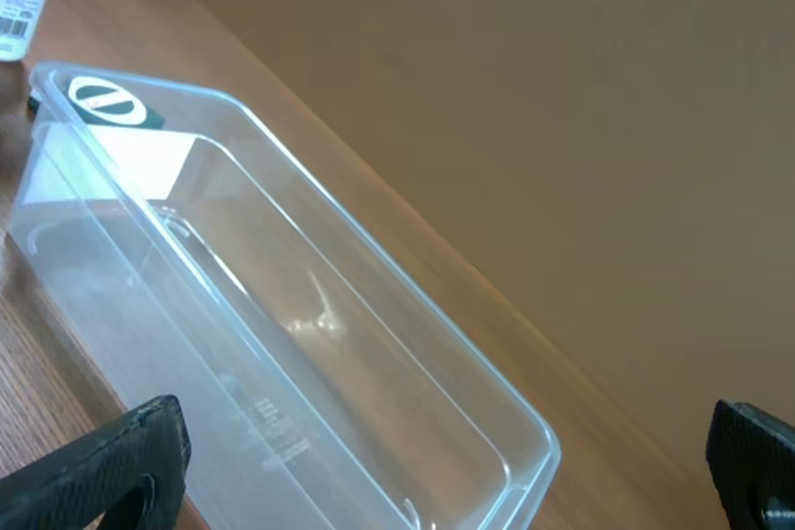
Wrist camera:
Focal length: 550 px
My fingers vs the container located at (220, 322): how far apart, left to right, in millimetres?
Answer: left: 101
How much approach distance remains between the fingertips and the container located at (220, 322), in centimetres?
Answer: 11.5
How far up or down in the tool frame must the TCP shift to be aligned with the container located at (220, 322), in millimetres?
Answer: down: 58
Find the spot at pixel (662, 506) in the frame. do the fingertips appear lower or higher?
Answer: higher
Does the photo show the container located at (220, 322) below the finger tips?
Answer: no
